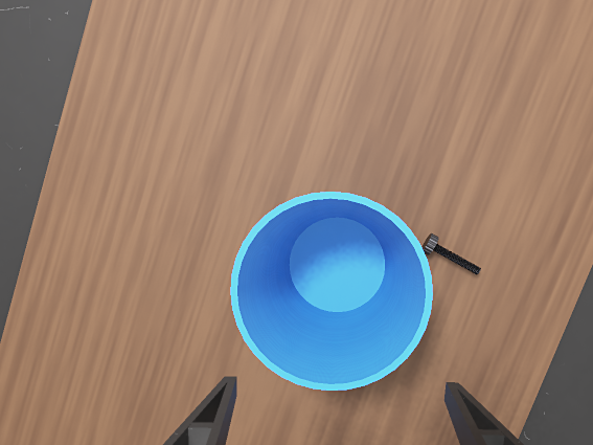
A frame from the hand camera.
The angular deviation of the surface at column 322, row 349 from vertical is 9 degrees.
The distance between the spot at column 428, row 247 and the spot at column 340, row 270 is 5.2cm.
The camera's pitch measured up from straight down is 8 degrees.
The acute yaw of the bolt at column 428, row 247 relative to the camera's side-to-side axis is 29 degrees.
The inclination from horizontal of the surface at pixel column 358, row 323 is 81 degrees.
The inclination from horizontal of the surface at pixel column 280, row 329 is 81 degrees.
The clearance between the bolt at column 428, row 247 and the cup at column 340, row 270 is 1.7cm.
